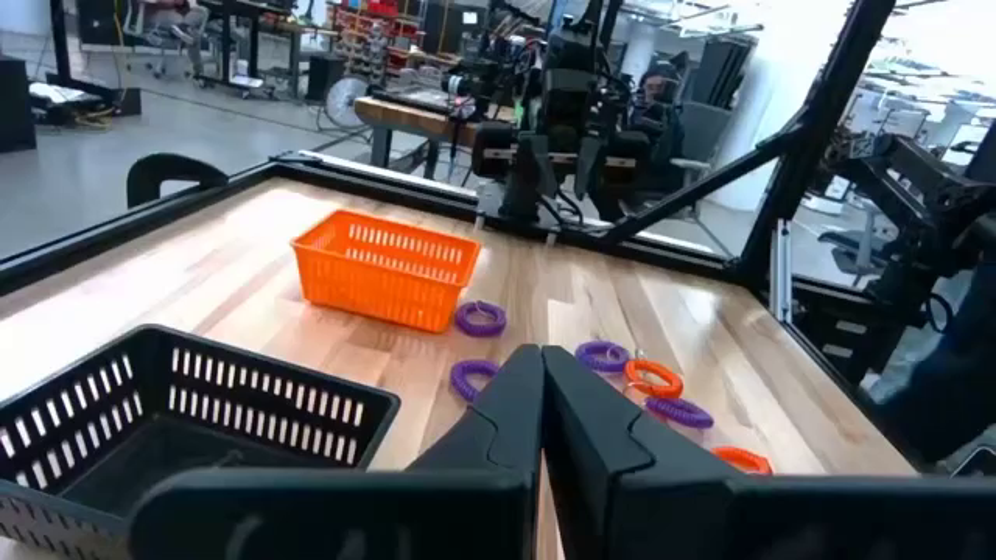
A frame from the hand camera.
Measured across, the orange basket at pixel (385, 269) comes to 0.142 meters.
The purple spring keychain at pixel (472, 366) sits 0.407 meters from the camera.
The orange basket at pixel (385, 269) lies at roughly 0.418 meters from the camera.
